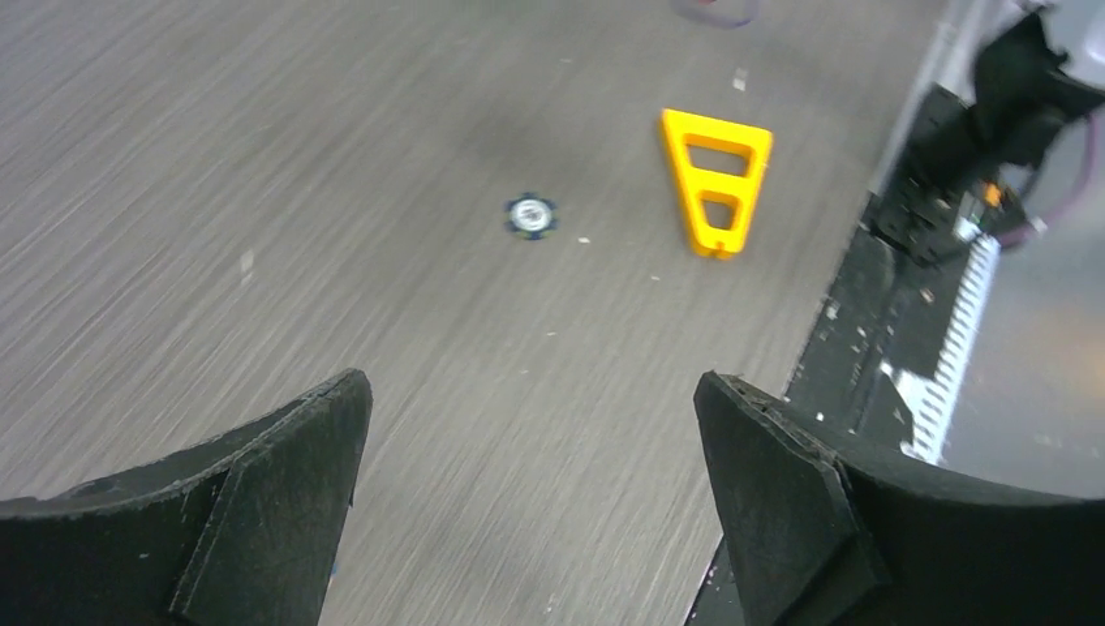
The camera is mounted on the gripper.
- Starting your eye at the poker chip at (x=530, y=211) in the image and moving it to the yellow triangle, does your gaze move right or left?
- Right
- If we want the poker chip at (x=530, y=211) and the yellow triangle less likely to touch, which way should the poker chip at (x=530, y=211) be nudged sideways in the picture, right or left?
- Left
